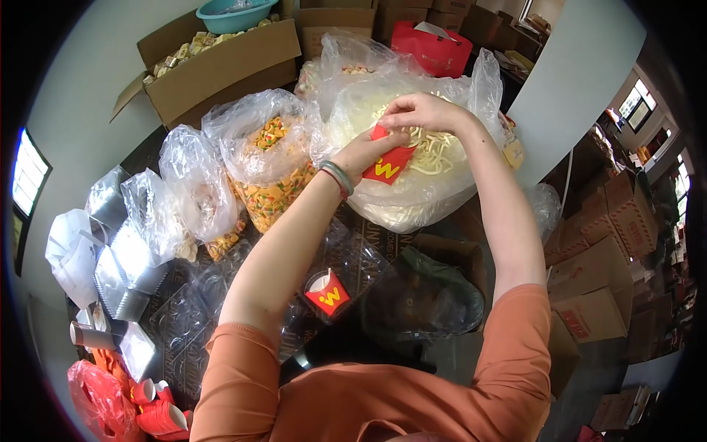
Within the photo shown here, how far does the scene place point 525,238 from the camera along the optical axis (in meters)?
0.228

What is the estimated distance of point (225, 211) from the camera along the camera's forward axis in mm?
430

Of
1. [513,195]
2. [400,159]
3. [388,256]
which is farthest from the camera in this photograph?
[388,256]

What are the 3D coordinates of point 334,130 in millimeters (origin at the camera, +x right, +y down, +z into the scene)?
(-48, -184, 407)

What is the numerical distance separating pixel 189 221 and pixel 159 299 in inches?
10.30

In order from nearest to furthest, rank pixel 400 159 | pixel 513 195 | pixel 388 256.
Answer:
1. pixel 513 195
2. pixel 400 159
3. pixel 388 256

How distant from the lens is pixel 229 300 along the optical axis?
0.227 meters

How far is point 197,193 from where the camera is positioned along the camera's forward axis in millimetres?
447

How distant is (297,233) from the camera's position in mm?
275

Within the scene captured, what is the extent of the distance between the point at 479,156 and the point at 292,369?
2.319 ft

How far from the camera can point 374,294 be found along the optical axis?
904 mm

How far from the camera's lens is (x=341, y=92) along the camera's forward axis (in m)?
0.406

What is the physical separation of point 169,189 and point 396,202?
0.534 m

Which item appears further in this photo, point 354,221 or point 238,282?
point 354,221

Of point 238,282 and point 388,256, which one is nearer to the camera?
point 238,282

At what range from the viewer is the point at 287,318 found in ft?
1.488

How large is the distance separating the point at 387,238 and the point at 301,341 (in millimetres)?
327

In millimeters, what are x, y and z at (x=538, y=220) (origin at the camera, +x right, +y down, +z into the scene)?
(1059, -34, 1022)

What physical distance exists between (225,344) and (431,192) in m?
0.367

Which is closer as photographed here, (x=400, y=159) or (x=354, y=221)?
(x=400, y=159)

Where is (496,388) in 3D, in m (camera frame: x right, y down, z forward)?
(0.150, 0.178, 0.164)

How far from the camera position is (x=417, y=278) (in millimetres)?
796

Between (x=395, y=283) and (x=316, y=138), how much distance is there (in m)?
0.726
